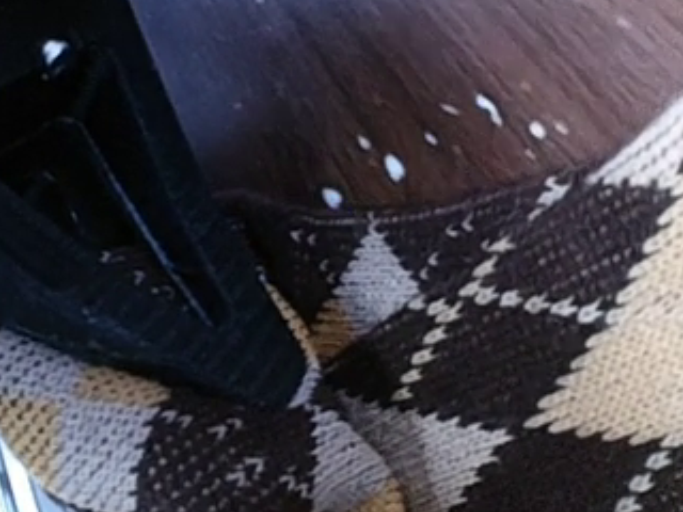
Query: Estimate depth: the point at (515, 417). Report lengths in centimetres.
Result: 9 cm
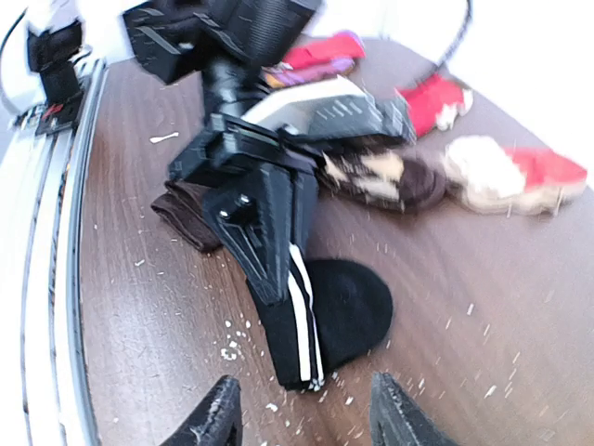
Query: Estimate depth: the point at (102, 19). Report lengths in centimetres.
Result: 46 cm
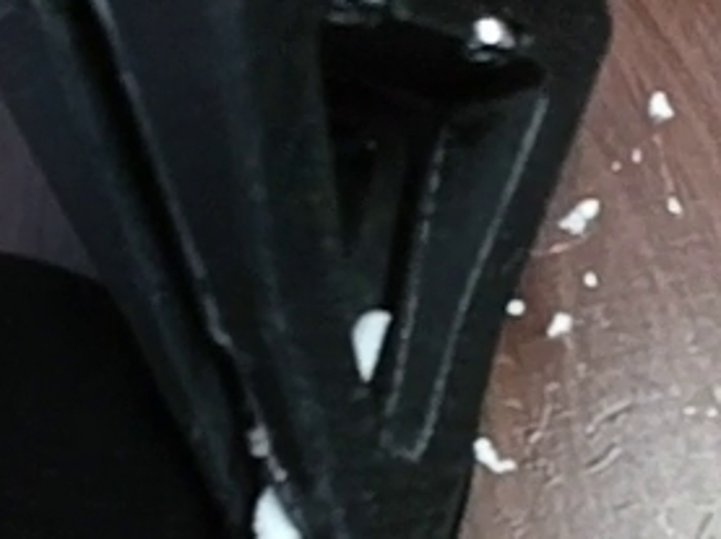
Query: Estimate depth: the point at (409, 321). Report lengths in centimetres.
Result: 10 cm
